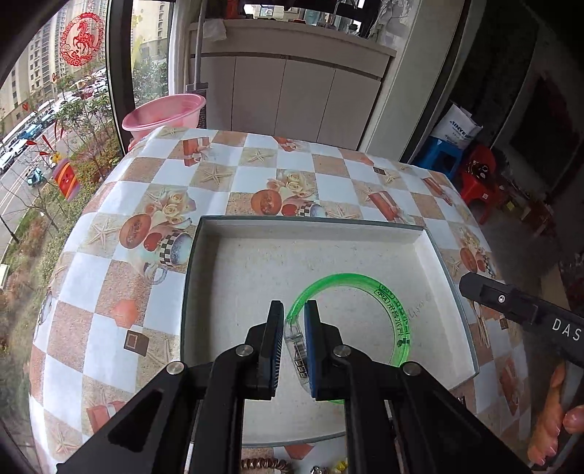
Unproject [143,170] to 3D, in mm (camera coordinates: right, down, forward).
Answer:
(-238, -124, 281)

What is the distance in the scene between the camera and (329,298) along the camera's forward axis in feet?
0.744

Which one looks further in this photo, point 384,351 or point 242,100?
point 242,100

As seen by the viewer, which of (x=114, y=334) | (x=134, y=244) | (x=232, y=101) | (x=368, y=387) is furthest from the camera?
(x=232, y=101)

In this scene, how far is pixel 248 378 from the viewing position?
0.230ft

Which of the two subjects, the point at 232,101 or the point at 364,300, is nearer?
the point at 364,300

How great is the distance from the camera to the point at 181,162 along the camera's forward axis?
313 millimetres

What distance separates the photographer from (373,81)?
1008mm

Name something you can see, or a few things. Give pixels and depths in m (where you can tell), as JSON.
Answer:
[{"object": "clear green bangle", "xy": [392, 310]}, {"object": "checked cloth", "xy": [146, 204], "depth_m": 0.249}, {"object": "pink basin", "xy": [164, 109], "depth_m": 0.813}, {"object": "coiled brown hair tie", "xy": [263, 465]}, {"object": "grey open tray", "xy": [310, 222], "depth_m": 0.248}]

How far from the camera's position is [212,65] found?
0.909 m

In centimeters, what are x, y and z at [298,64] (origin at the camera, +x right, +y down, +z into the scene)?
(2.2, -104.4, 95.2)

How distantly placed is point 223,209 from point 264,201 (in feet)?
0.186

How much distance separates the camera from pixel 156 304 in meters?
0.186

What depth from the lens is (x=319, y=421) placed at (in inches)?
6.03

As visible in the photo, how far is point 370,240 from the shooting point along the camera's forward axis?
283 millimetres

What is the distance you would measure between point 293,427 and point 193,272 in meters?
0.163

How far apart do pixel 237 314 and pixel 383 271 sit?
0.575 ft

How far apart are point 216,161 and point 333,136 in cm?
127.3
